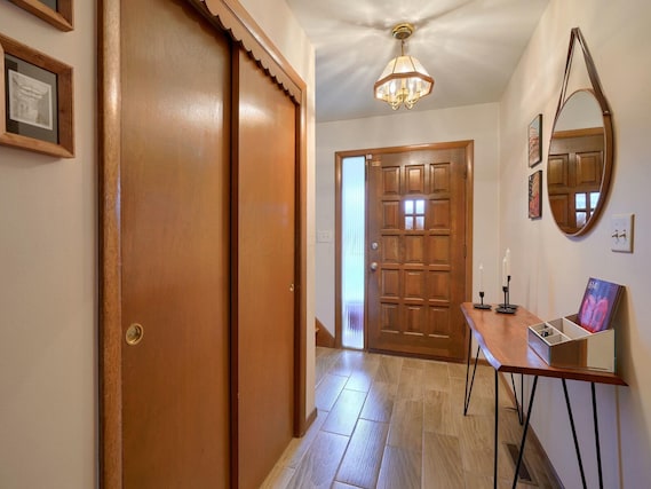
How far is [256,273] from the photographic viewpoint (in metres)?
1.46

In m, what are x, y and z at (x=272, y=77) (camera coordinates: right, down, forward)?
(-0.27, -0.84, 1.57)

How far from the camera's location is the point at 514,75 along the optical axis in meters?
2.46

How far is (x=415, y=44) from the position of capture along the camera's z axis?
2.07 meters

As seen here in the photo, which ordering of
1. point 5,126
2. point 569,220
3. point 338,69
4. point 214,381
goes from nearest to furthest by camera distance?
point 5,126 < point 214,381 < point 569,220 < point 338,69

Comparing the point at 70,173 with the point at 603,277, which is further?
the point at 603,277

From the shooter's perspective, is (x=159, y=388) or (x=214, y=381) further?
(x=214, y=381)

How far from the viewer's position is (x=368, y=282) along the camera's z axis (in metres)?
3.33

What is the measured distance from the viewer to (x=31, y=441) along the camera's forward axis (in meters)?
0.59

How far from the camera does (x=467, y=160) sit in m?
3.07

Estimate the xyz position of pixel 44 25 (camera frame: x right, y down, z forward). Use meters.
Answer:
(-0.56, -0.44, 0.60)

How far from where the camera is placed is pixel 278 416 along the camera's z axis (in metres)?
1.69

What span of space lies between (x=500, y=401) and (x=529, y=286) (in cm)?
94

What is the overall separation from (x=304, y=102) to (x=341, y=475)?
2.08m

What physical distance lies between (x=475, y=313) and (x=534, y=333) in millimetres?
692

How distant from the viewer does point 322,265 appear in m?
3.44

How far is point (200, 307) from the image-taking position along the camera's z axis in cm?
113

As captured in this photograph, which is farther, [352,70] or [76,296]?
[352,70]

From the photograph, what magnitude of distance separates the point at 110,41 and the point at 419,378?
292cm

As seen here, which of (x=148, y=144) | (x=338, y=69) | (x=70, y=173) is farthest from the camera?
(x=338, y=69)

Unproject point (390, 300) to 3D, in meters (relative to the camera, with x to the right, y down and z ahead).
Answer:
(0.66, 0.58, 3.26)

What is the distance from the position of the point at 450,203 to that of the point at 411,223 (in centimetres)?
41

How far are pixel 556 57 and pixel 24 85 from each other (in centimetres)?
218
